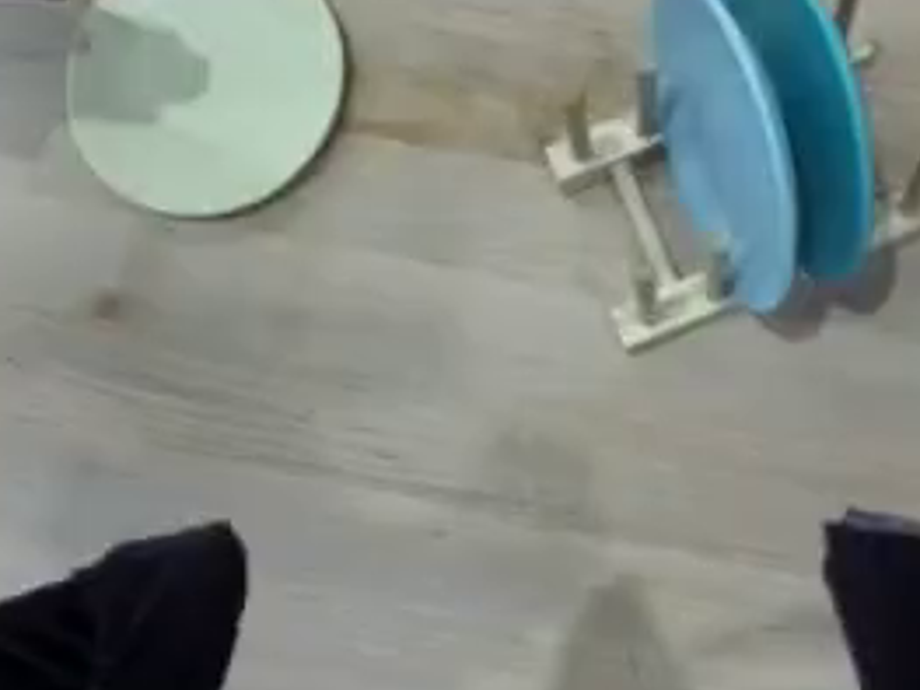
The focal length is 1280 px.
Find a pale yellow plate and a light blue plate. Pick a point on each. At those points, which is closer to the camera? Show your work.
Pale yellow plate: pixel (211, 54), depth ≈ 51.6 cm
Light blue plate: pixel (715, 99), depth ≈ 40.5 cm
Depths: 40.5 < 51.6
Closer: light blue plate
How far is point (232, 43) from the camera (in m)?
0.515
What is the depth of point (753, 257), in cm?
42.0
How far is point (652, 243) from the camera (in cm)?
47.8
